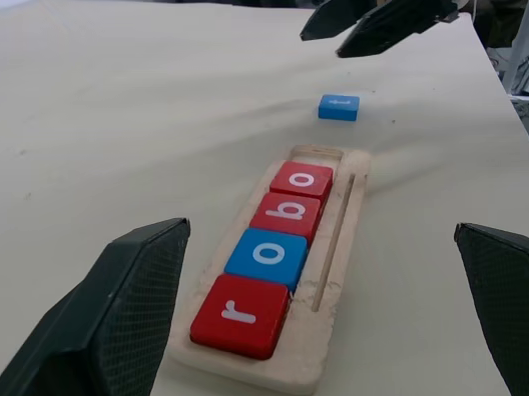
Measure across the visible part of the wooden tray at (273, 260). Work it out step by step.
Actual span ≈ 6.4 cm
Edges: (218, 248), (344, 276)
Apparent span = √((344 - 218)² + (276 - 248)²) = 129 px
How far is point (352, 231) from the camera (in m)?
0.205
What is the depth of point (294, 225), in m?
0.200
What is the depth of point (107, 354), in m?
0.061
